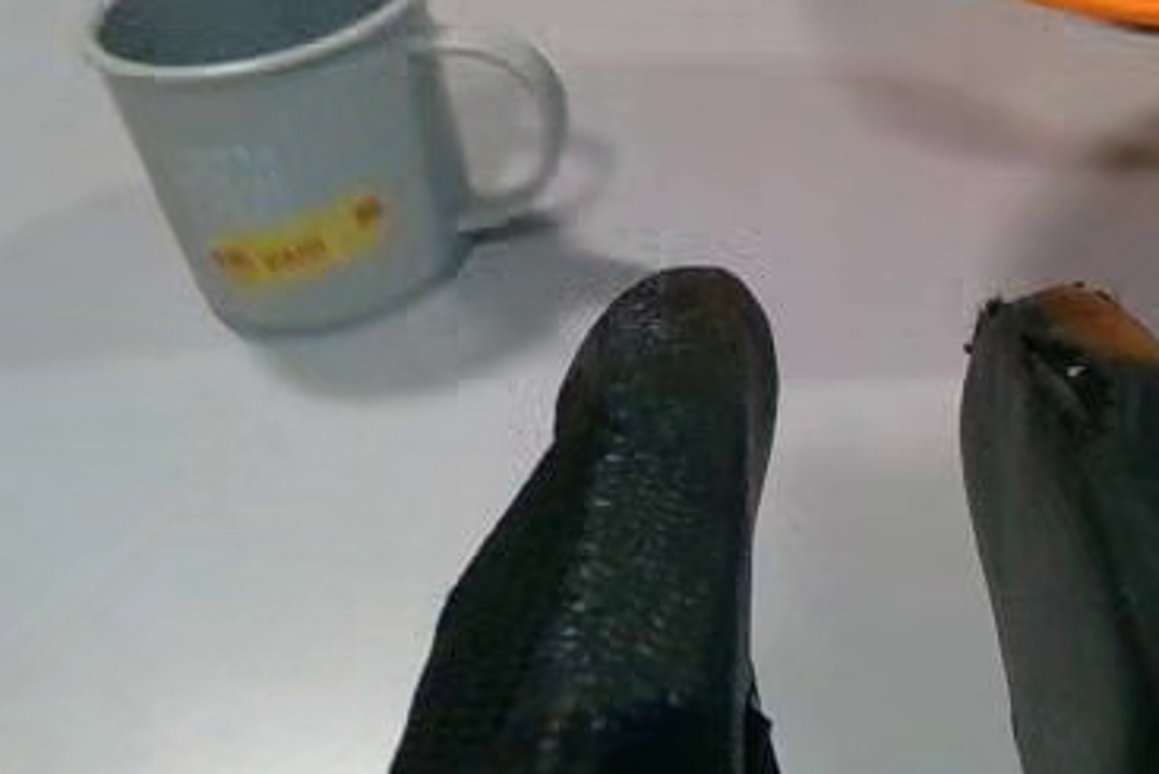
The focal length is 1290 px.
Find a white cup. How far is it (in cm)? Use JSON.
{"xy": [273, 61], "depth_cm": 28.2}
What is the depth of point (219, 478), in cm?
30.8
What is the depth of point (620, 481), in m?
0.067
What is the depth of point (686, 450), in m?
0.070
